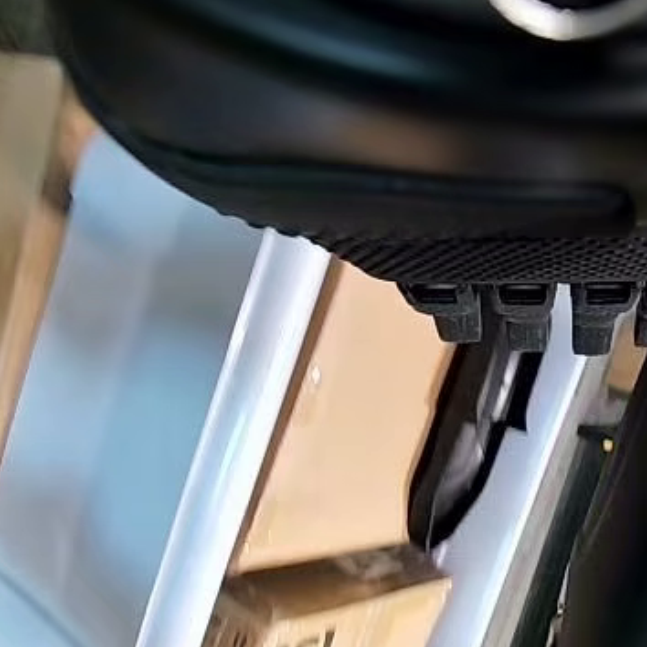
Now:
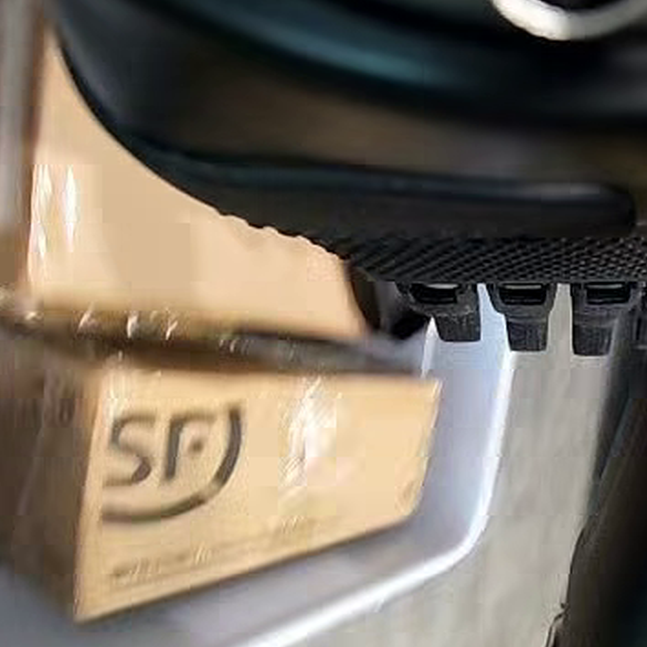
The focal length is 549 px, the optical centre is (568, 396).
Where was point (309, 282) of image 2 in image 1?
[382, 521]
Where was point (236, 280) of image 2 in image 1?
[341, 531]
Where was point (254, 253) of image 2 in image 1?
[356, 511]
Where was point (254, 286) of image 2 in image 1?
[350, 531]
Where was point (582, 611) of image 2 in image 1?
on the gripper
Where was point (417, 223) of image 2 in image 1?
on the gripper
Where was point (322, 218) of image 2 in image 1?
on the gripper
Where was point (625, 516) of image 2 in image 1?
on the gripper
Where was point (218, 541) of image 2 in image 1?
out of view
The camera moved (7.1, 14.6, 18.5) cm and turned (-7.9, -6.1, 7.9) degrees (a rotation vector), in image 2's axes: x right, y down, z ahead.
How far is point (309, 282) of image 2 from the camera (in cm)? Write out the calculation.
In image 1: (382, 521)
Lens distortion: small
Corrected for the turn = (382, 521) rotated by (7.9, 6.1, -7.9) degrees = (461, 460)
Disparity in y = 460 - 282 = 178 px
Pixels from centre = 460 - 396 = 64 px
Depth = (focal length * move down - pixels from centre * move ahead) / disparity = (549 * 14.6 - 64 * 18.5) / 178 = (8015.4 - 1184) / 178 = 6831.4 / 178 = 38.4 cm
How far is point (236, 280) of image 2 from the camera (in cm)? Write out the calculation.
In image 1: (341, 531)
Lens distortion: small
Corrected for the turn = (341, 531) rotated by (7.9, 6.1, -7.9) degrees = (426, 474)
Disparity in y = 474 - 280 = 194 px
Pixels from centre = 474 - 396 = 78 px
Depth = (focal length * move down - pixels from centre * move ahead) / disparity = (549 * 14.6 - 78 * 18.5) / 194 = (8015.4 - 1443) / 194 = 6572.4 / 194 = 33.9 cm
